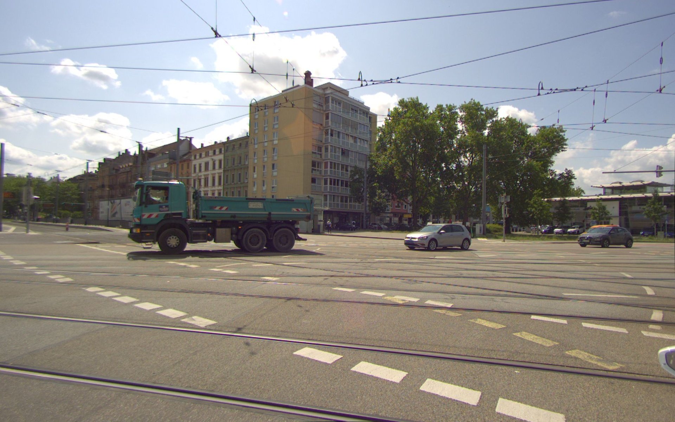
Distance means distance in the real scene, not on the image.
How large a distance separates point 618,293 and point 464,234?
12.8 meters

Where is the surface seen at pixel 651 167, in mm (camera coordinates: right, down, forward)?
(24518, -3452, 27222)

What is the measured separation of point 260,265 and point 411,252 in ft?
24.8

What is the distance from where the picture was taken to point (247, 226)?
15.9 m

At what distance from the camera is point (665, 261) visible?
13.5 m

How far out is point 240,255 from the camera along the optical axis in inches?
517

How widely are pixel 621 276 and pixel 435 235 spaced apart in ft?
31.7

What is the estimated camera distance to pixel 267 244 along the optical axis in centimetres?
1563

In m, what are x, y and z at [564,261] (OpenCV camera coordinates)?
(8.41, 1.72, 12.99)

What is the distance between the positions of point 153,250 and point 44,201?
69556 millimetres

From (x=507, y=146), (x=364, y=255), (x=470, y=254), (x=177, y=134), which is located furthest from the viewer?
(x=507, y=146)

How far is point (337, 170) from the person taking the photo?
61104 millimetres

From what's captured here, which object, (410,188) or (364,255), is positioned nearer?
(364,255)

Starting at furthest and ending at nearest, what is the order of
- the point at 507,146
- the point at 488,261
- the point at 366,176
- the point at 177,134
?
the point at 366,176
the point at 507,146
the point at 177,134
the point at 488,261

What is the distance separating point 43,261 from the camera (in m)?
10.2

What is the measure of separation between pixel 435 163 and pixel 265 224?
38.2 m

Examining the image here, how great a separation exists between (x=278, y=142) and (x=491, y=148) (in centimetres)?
3417

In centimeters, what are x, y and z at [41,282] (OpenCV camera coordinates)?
(-612, 136, 710)

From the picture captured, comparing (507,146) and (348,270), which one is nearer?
(348,270)

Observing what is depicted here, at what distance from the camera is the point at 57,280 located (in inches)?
295

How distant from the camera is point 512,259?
13.3 meters

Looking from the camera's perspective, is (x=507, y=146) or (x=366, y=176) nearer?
(x=507, y=146)

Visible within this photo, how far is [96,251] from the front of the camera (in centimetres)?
1345
